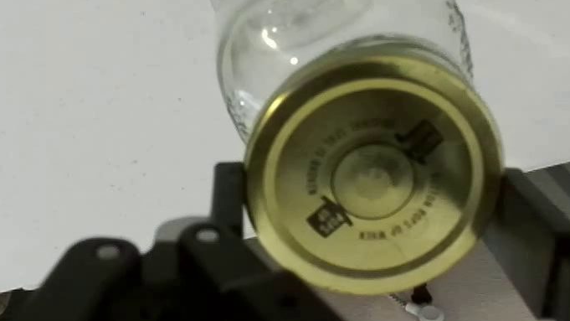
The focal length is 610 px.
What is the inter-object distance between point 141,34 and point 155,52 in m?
0.013

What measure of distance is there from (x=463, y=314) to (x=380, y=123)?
65.3 centimetres

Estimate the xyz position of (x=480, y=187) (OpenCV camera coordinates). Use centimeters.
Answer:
(4.9, 0.7, 15.6)

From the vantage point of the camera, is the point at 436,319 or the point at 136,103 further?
the point at 436,319

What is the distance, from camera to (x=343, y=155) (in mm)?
155

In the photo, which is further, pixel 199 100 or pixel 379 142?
pixel 199 100

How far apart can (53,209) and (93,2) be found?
5.51 inches

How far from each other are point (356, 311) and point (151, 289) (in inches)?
26.33

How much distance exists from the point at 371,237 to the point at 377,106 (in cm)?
3.3

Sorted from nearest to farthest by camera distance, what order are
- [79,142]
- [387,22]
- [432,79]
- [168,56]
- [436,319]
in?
1. [432,79]
2. [387,22]
3. [168,56]
4. [79,142]
5. [436,319]

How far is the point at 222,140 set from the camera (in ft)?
1.215

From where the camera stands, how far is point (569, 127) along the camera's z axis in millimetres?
405

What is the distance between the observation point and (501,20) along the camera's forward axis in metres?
0.352

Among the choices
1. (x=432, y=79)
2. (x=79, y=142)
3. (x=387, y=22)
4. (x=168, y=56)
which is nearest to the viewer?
(x=432, y=79)

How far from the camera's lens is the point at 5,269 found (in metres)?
0.402

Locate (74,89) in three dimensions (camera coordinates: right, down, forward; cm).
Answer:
(-11.7, -4.0, 33.6)

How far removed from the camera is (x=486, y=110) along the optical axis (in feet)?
0.502

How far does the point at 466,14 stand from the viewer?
1.138 ft

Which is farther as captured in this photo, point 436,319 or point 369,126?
point 436,319

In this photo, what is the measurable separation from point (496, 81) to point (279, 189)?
0.858ft

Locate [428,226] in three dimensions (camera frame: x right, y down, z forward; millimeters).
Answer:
(36, 17, 157)

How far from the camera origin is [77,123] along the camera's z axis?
34.9 cm

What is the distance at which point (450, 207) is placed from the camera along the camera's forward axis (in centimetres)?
15.7
